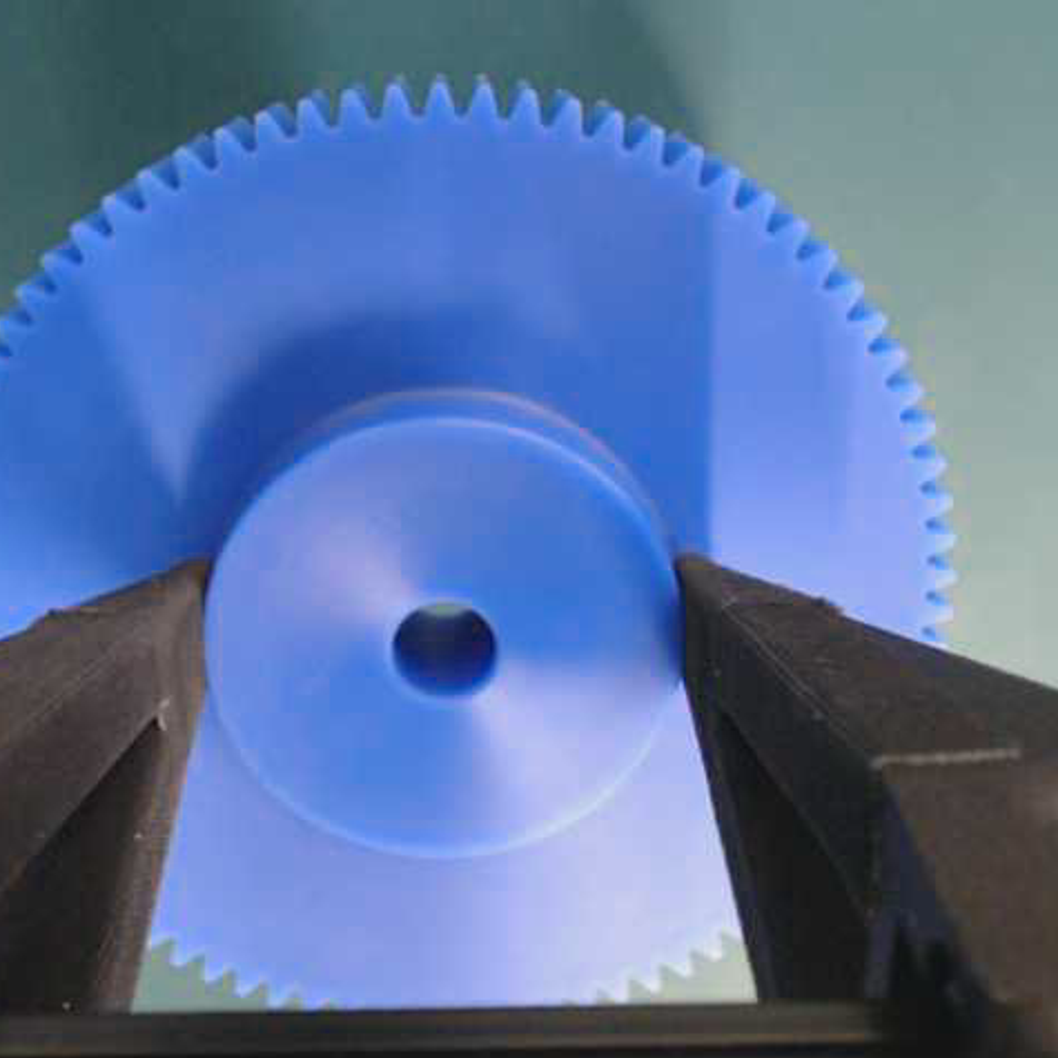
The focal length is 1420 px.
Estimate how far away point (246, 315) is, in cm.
15.8
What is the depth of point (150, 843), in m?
0.143
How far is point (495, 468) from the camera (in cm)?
15.2
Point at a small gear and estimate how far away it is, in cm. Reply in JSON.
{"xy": [435, 366], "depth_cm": 16.0}
